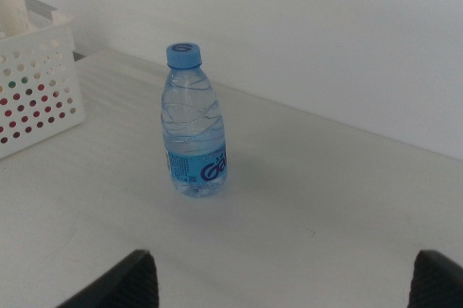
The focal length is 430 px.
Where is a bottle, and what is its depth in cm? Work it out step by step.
Position in the image: (196, 127)
Edges: (183, 42), (201, 196)
Size in the image = √((201 - 183)² + (196 - 42)²) = 155 px
Real size ≈ 16.6 cm
Depth = focal length · real size / size in the image = 430 · 16.6 / 155 = 46.1 cm
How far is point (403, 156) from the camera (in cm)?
55.4
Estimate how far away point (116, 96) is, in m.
0.673
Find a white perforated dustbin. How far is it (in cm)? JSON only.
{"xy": [13, 80], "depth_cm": 49.7}
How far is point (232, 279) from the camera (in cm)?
39.7
